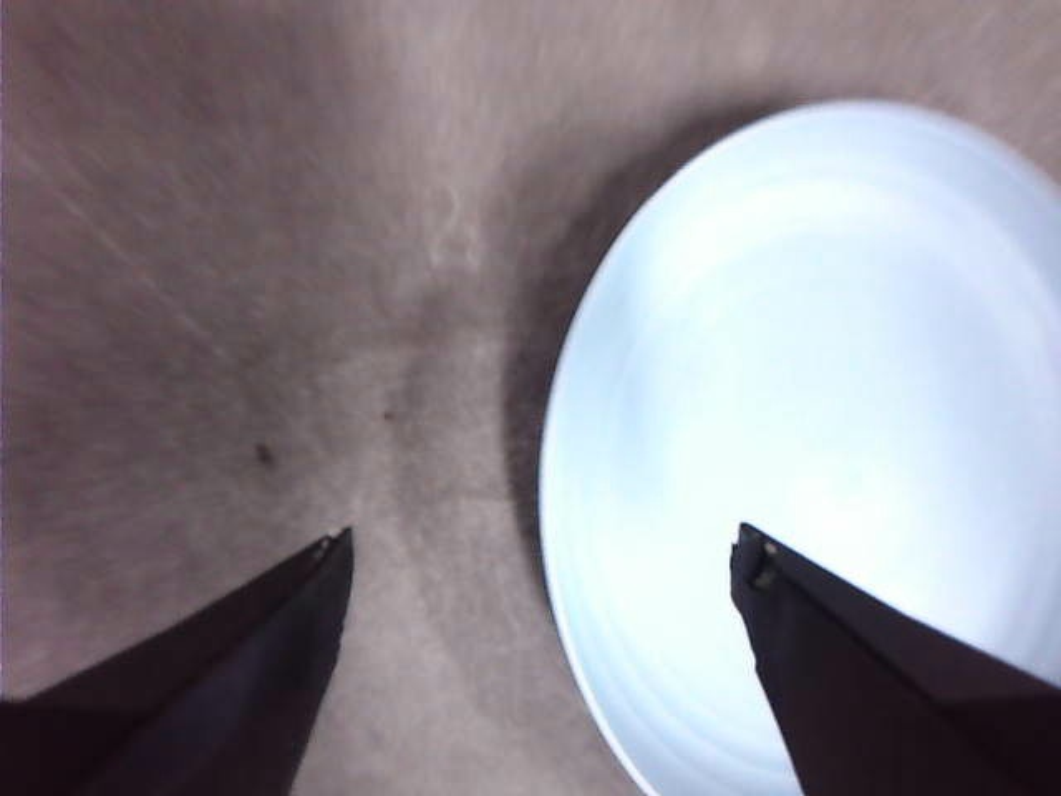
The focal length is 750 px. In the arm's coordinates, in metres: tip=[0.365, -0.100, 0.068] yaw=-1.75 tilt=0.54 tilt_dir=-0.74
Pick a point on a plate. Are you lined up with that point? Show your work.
Plate: at (798, 415)
Where the gripper would land: (475, 527)
Error right in the image ≈ 0.092 m
Error up in the image ≈ 0.029 m
Image right, in the arm's axes = (cos(yaw), sin(yaw)) = (cos(-1.75), sin(-1.75)) = (-0.178, -0.984)
Image up, in the arm's axes = (-sin(yaw), cos(yaw)) = (0.984, -0.178)
Move = error right × image right + error up × image up = 0.092 × (-0.178, -0.984) + 0.029 × (0.984, -0.178) = (0.012, -0.096) m
Goal = tip + move = (0.365, -0.100) + (0.012, -0.096) = (0.377, -0.196) m
Length of the move = √(0.012² + (-0.096)²) = 0.097 m
Lined up (within 0.02 m)? 0.097 ≥ 0.02, so no
